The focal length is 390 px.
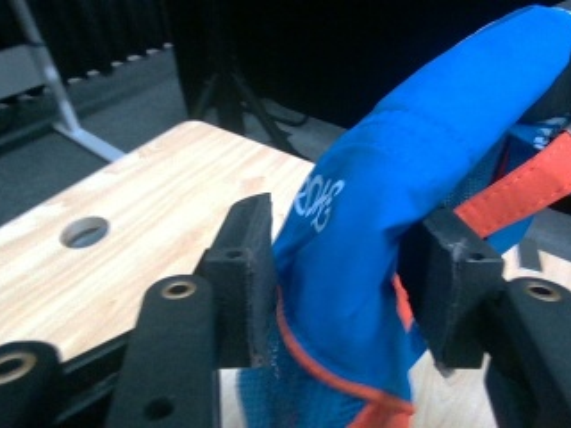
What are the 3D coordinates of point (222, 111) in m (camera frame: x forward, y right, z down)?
(1.578, -0.255, -0.416)

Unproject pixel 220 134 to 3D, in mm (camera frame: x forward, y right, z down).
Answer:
(578, -96, -118)

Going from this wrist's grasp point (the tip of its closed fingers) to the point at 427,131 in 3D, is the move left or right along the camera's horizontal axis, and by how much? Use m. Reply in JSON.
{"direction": "right", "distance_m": 0.020}

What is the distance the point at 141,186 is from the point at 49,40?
1.827 metres

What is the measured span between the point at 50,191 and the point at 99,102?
2.310 feet

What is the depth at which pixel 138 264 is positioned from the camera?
15.67 inches

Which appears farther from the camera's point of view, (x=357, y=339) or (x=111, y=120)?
(x=111, y=120)

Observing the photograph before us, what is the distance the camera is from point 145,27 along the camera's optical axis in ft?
7.338

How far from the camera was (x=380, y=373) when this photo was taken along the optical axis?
10.1 centimetres

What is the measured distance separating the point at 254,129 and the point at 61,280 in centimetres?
140.8

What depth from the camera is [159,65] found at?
229.3 cm

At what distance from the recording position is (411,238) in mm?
91

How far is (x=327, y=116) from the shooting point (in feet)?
5.225

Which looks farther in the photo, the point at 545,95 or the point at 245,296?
the point at 545,95

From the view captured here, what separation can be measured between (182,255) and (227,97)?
1.244 m

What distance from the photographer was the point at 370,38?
126.2cm

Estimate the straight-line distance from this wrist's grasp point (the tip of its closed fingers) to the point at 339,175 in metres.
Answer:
0.020

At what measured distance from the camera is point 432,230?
0.082 m

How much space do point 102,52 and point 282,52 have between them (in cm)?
114.3

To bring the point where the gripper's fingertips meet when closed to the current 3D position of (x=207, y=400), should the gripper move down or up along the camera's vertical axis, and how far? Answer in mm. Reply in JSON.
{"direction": "down", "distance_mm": 17}

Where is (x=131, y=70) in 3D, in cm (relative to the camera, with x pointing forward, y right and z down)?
(223.8, -88.3, -82.4)

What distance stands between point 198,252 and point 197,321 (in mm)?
354

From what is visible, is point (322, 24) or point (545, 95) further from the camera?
point (322, 24)

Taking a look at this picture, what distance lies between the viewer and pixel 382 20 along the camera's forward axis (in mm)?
1197

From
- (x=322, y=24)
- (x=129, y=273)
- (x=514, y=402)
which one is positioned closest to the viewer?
(x=514, y=402)

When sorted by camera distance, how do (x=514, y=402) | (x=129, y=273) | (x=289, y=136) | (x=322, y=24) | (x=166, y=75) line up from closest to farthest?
(x=514, y=402) → (x=129, y=273) → (x=322, y=24) → (x=289, y=136) → (x=166, y=75)

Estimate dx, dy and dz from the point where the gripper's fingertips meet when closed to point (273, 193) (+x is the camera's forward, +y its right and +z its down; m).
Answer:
(0.364, -0.029, -0.032)
